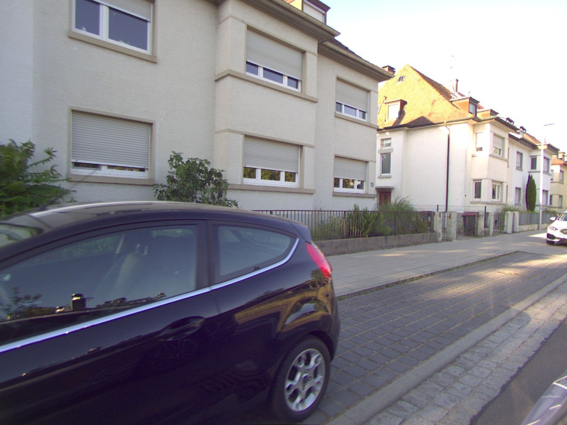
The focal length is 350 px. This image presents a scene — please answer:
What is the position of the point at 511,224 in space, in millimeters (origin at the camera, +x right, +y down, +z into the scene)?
(12835, 638, 19899)

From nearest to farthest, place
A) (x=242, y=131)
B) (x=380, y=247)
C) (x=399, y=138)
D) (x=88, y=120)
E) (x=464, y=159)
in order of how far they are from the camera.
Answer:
(x=88, y=120) < (x=242, y=131) < (x=380, y=247) < (x=464, y=159) < (x=399, y=138)

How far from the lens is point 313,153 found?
13.0 m

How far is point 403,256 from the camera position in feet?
30.4

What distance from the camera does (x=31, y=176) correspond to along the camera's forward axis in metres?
6.96

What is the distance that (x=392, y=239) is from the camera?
37.0ft

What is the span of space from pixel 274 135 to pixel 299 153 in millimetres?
1387

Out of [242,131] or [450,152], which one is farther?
[450,152]

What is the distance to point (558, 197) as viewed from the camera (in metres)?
43.2

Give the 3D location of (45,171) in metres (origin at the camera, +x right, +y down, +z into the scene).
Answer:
(-4.51, -0.75, 6.62)

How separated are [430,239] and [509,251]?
2.53 metres

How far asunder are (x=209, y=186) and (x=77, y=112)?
144 inches

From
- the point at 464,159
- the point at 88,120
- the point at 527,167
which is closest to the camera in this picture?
the point at 88,120

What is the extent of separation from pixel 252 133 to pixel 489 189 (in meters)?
19.3

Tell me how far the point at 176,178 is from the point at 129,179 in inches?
44.0

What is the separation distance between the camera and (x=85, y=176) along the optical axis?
26.0 feet

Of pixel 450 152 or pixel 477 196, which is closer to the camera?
pixel 450 152

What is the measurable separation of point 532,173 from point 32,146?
123 feet

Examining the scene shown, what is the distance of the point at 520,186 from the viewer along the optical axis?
31.8 m

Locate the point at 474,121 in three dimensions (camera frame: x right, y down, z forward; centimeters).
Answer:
(1271, -584, 2343)

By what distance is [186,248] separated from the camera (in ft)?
11.0

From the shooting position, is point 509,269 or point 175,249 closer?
point 175,249

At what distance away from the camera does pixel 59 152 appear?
7605mm
